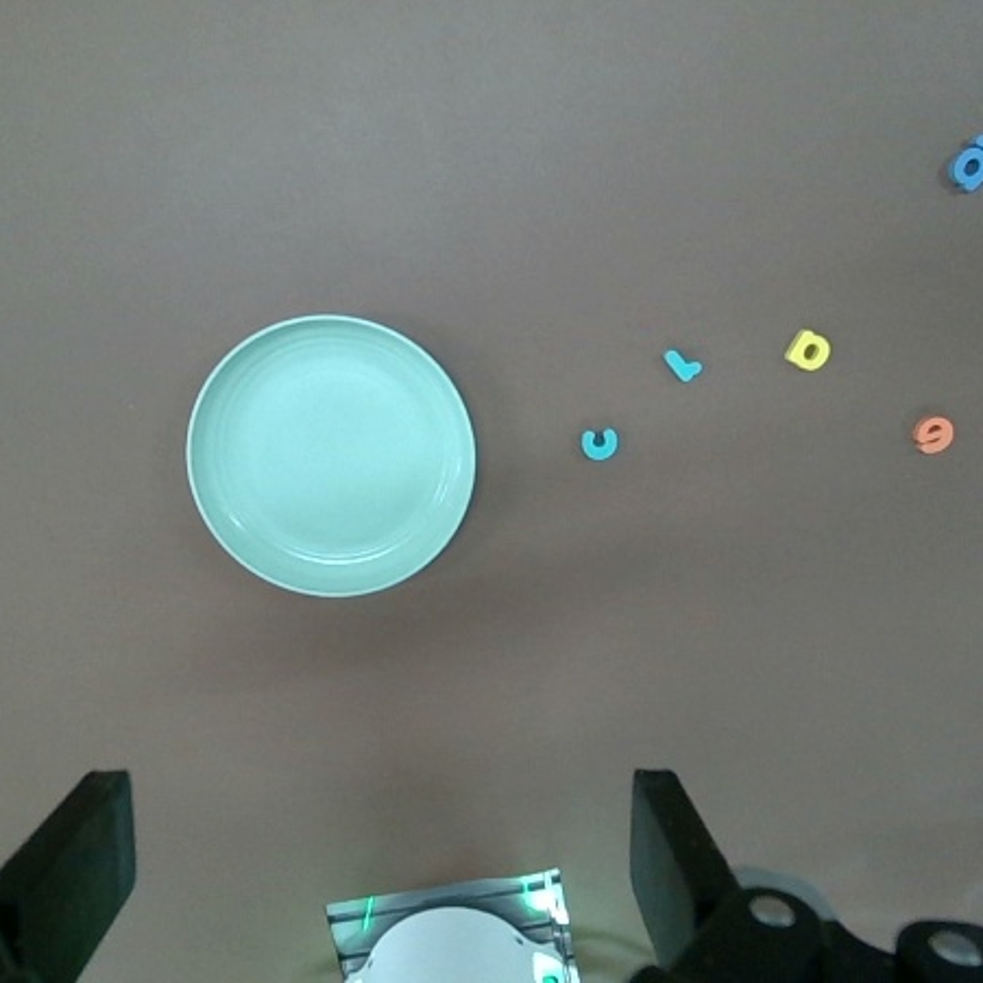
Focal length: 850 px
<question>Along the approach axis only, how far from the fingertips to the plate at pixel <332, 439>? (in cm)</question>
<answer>43.8 centimetres</answer>
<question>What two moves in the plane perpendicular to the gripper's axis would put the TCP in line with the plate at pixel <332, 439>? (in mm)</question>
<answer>left: 65 millimetres; up: 45 millimetres</answer>
